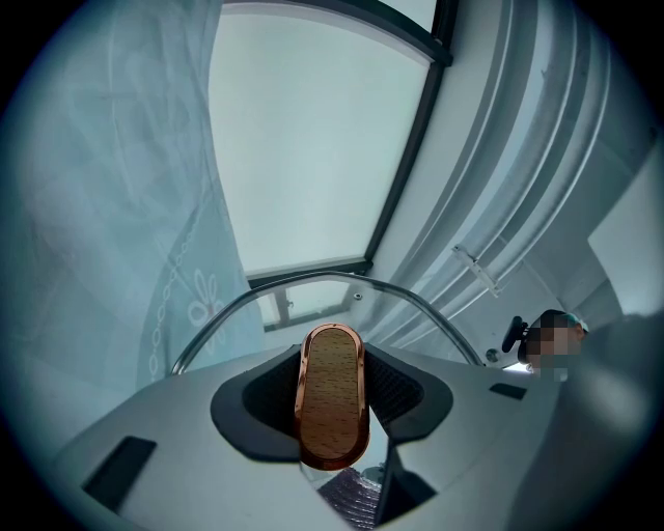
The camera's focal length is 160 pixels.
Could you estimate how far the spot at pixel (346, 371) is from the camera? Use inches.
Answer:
3.3
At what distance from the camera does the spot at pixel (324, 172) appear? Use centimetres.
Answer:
82.2
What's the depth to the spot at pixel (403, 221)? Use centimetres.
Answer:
109.9
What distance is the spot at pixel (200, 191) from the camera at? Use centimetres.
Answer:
24.7
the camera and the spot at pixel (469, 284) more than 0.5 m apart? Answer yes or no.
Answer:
yes
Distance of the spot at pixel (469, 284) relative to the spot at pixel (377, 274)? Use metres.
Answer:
0.799
